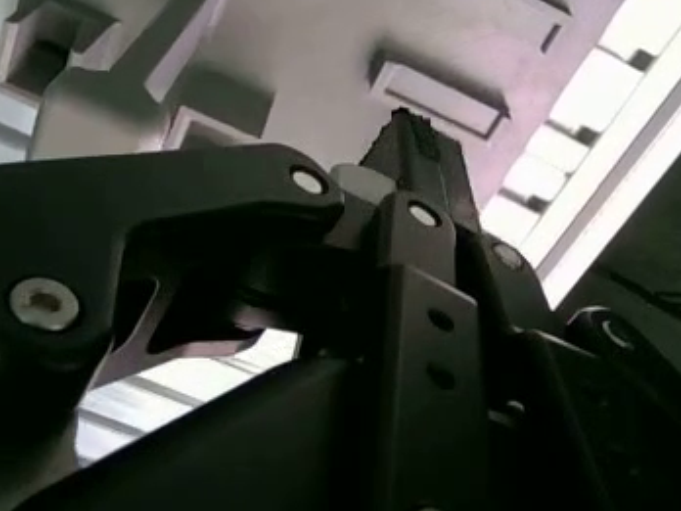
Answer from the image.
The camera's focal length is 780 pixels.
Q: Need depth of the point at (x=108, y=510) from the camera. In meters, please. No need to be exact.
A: 0.06
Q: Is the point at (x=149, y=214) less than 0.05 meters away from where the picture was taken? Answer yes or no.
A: no
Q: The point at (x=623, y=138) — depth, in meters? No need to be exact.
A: 0.33
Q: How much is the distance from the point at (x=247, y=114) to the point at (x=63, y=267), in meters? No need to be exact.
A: 0.23
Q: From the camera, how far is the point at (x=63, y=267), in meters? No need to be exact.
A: 0.08
